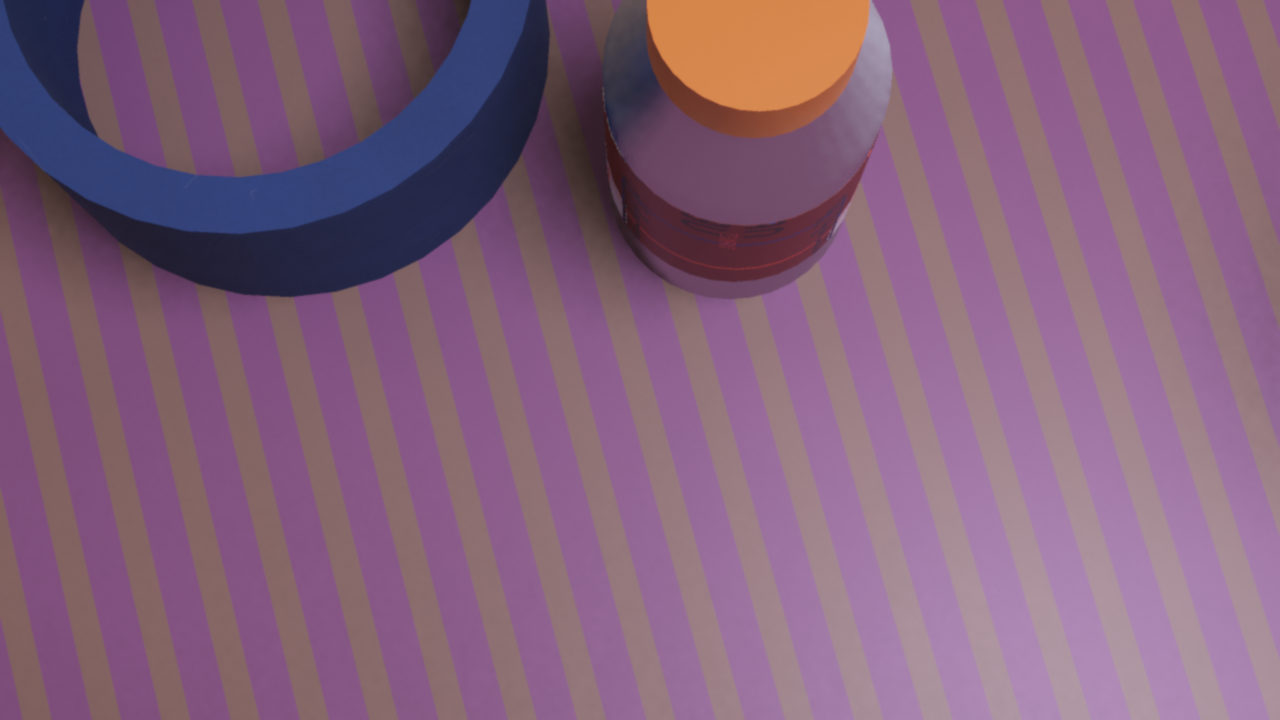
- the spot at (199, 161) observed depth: 377 mm
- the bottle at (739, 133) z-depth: 293 mm
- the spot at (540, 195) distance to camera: 376 mm
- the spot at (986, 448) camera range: 368 mm
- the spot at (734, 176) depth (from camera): 303 mm
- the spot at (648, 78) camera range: 299 mm
